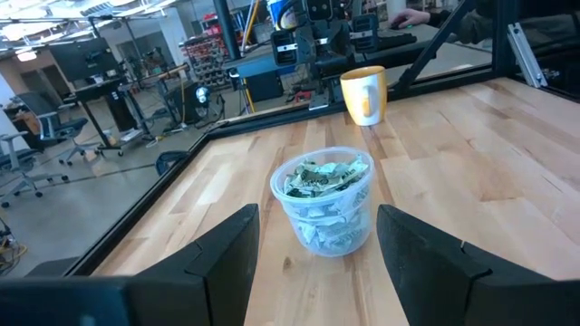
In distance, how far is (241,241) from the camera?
8.1cm

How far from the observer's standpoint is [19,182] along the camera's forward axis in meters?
3.10

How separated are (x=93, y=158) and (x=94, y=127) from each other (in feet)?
1.42

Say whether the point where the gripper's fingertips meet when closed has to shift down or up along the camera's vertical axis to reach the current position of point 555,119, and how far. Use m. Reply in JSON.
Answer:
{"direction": "up", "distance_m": 0.072}

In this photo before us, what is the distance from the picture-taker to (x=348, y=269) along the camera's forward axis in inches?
9.65

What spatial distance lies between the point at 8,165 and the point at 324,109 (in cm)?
438.8

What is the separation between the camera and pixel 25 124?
3.44m

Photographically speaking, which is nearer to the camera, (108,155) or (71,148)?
(108,155)

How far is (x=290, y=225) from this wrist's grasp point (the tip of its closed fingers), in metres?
0.20

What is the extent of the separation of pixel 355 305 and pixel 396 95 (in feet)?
1.30

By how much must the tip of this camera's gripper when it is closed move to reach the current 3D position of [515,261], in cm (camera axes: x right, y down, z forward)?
(15.2, 5.1, 10.2)

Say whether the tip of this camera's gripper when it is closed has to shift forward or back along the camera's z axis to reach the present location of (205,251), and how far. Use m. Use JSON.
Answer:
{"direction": "back", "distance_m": 0.041}

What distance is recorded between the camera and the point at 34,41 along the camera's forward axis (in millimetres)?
3263

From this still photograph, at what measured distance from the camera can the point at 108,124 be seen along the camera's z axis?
11.807 feet

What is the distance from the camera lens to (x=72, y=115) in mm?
3558

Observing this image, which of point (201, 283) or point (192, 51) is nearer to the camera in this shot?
point (201, 283)

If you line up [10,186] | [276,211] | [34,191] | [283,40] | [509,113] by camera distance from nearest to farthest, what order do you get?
[276,211] < [509,113] < [283,40] < [34,191] < [10,186]

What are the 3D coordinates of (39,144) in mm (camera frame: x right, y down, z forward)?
(-3095, -263, 3547)

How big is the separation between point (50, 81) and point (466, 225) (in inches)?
179.28

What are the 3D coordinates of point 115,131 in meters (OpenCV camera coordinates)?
(-2.170, -0.420, 3.571)

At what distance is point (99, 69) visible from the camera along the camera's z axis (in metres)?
3.19

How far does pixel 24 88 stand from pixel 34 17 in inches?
32.08

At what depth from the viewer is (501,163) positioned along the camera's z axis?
30.0 centimetres

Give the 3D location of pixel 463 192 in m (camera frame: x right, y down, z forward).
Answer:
(0.165, 0.026, 0.281)

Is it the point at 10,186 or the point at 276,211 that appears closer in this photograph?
the point at 276,211

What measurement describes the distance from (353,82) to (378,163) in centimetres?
16.4

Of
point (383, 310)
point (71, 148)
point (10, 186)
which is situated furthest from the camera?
point (71, 148)
